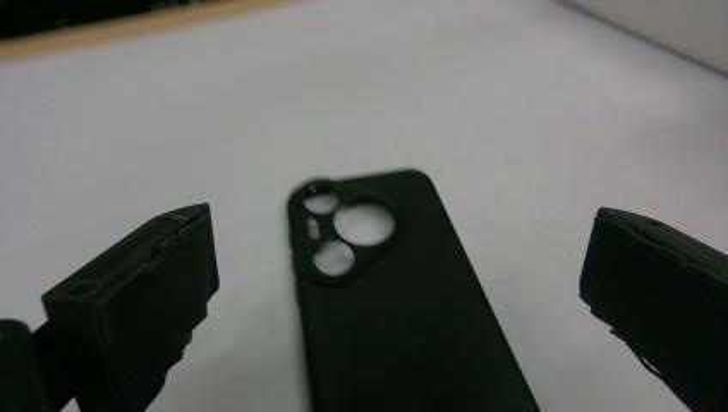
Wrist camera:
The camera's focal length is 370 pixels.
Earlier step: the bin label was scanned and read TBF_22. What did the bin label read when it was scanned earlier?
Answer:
TBF_22
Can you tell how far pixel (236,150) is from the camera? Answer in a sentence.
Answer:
I'd estimate 9.1 inches.
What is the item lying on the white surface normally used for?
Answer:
Protecting a phone
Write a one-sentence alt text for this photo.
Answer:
A black phone case with camera cutouts lies on a white surface between two dark gripper fingers.
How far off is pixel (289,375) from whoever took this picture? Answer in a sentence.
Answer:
It's roughly 5.6 inches from the lens.
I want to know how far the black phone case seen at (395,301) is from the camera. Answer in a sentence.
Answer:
It's 6.0 inches away.
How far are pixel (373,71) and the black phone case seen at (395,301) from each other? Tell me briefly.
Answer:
Around 7.8 inches, point to point.
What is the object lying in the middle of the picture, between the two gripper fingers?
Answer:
A black phone case
